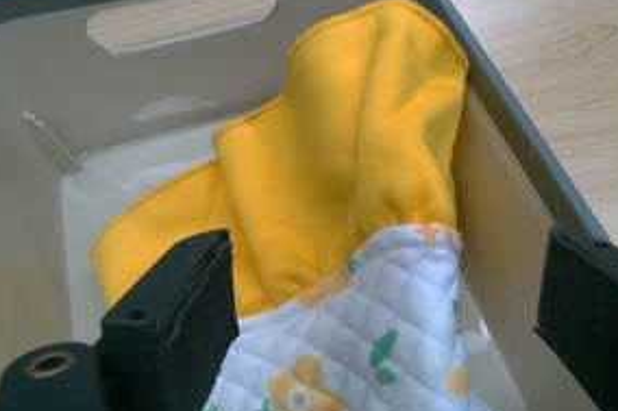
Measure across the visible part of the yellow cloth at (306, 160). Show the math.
True size ≈ 15.9 cm
Edges: (92, 256), (461, 91)
Size in pixels = √((461 - 92)² + (256 - 91)²) = 404 px
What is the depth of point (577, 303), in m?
0.087
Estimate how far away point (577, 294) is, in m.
0.087
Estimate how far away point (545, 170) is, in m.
0.147
